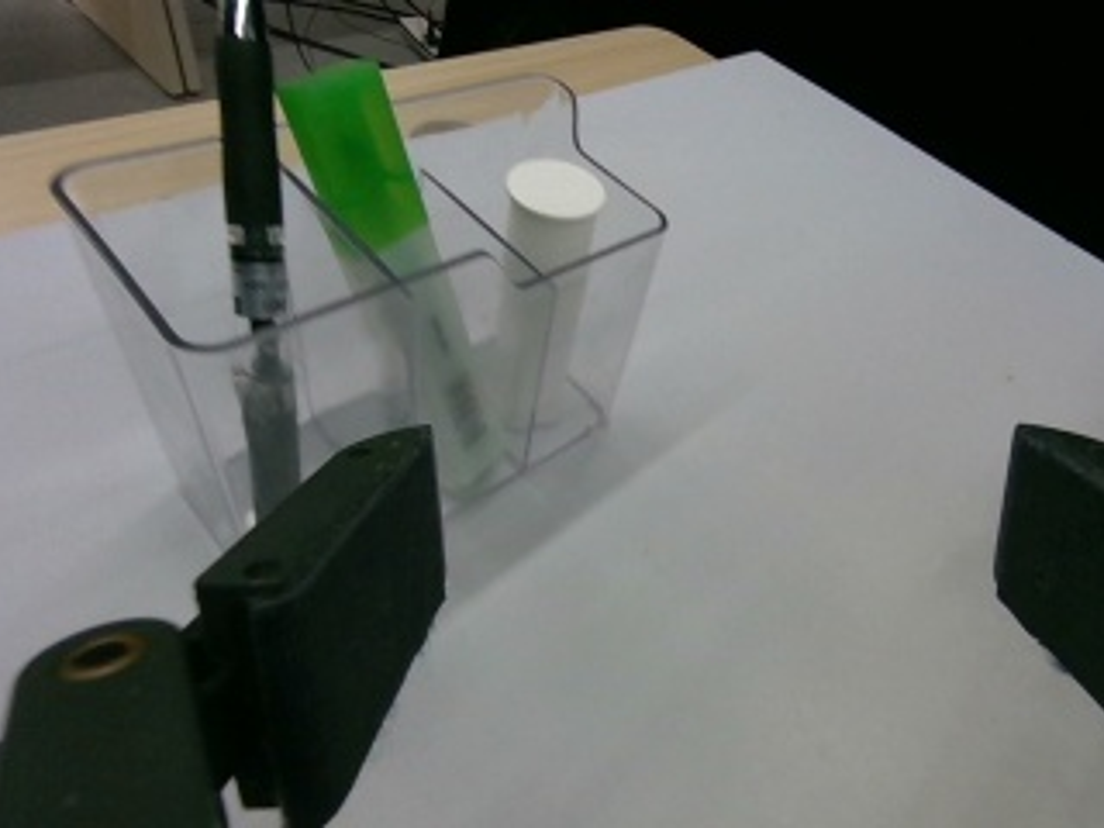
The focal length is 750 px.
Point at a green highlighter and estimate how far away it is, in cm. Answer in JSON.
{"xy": [336, 98], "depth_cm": 16.9}
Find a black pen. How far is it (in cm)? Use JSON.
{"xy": [243, 50], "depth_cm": 15.4}
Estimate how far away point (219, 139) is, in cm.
16.4
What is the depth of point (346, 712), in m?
0.072
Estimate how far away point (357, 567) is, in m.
0.073
